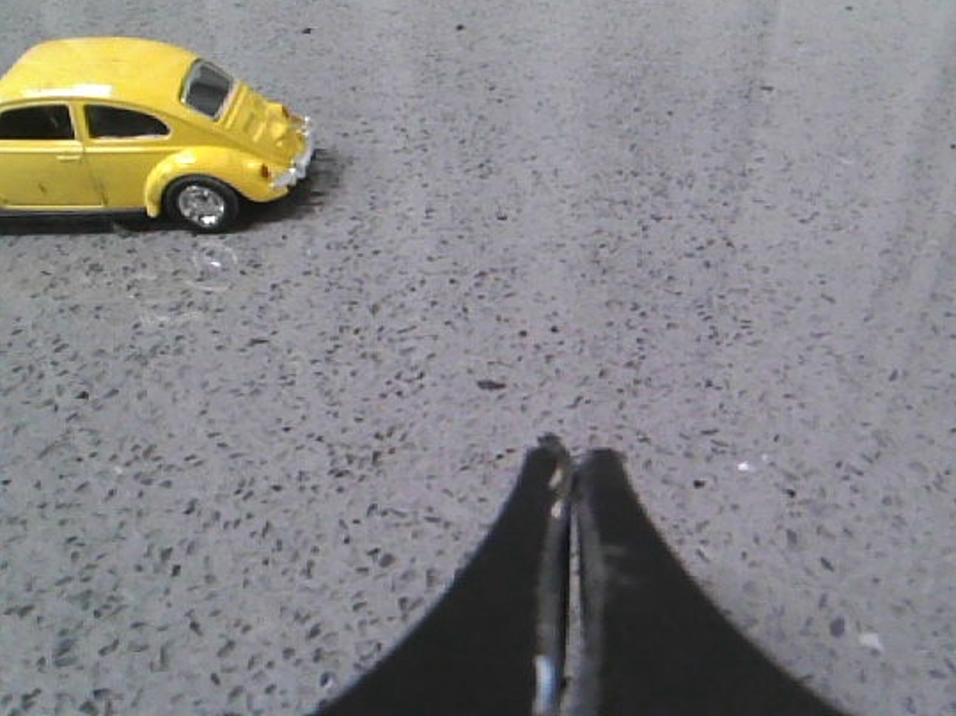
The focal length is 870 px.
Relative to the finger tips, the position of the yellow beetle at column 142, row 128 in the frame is higher.
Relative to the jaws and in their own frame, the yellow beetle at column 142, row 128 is 0.11 m left, 0.03 m up and 0.12 m forward.
